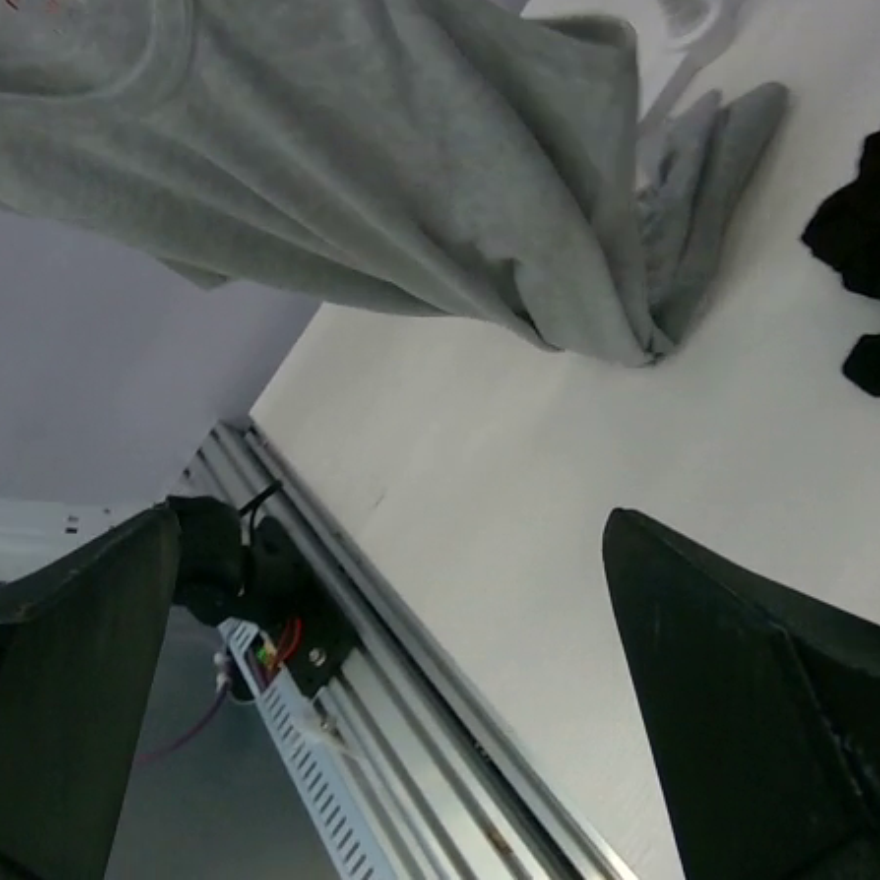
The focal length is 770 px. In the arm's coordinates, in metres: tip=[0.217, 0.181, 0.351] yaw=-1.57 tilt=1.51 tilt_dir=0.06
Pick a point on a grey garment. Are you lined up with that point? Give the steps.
Grey garment: pixel (302, 113)
Spot straight below the gripper: (874, 769)
Gap right in the picture ~ -0.079 m
Gap up in the picture ~ 0.242 m
Picture right, in the arm's axes = (cos(yaw), sin(yaw)) = (cos(-1.57), sin(-1.57)) = (0.001, -1.000)
Picture up, in the arm's axes = (-sin(yaw), cos(yaw)) = (1.000, 0.001)
Move = gap right * picture right + gap up * picture up = -0.079 * (0.001, -1.000) + 0.242 * (1.000, 0.001) = (0.242, 0.079) m
Goal = tip + move = (0.217, 0.181) + (0.242, 0.079) = (0.459, 0.260) m
Length of the move = sqrt(0.242**2 + 0.079**2) = 0.255 m
Lined up (within 0.02 m)? 0.255 >= 0.02, so no
